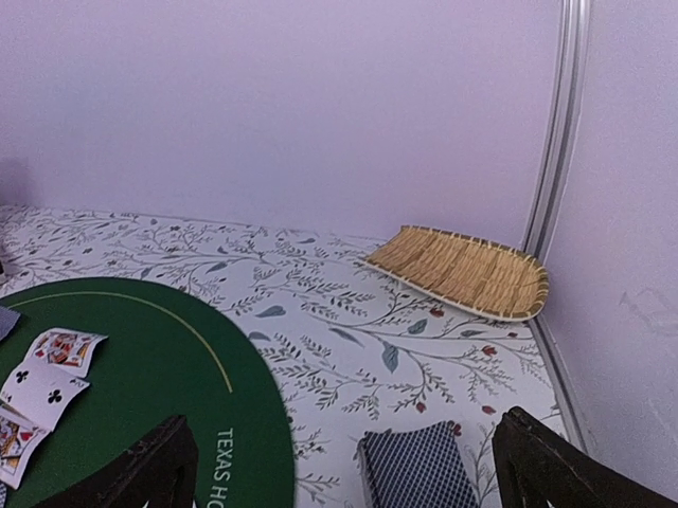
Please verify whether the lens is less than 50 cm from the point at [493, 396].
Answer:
Yep
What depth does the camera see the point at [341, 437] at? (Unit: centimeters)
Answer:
Approx. 23.4 cm
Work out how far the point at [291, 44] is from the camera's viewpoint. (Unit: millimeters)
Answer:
Approx. 418 mm
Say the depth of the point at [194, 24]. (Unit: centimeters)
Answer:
Approx. 41.8 cm
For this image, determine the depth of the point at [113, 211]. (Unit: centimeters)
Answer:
Approx. 58.2 cm
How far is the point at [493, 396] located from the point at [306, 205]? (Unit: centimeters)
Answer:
Approx. 36.0 cm
